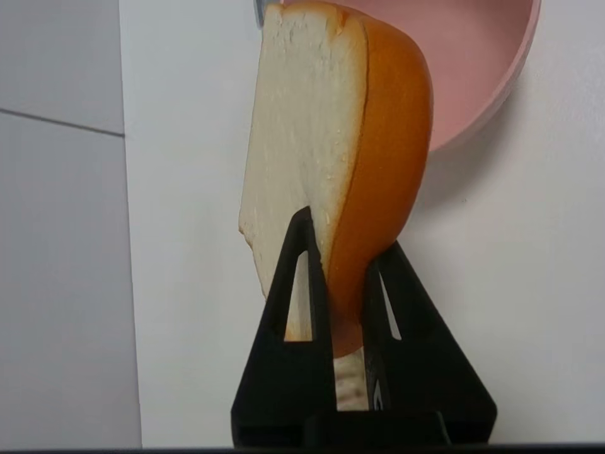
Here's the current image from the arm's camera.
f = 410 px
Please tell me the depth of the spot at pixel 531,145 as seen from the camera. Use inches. 9.1in
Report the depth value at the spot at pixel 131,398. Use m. 0.463m
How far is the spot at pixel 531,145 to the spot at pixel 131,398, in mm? 469mm
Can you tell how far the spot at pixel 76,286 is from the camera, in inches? 16.9in
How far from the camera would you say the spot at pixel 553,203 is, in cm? 22.4cm
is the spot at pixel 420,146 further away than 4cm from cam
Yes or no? yes
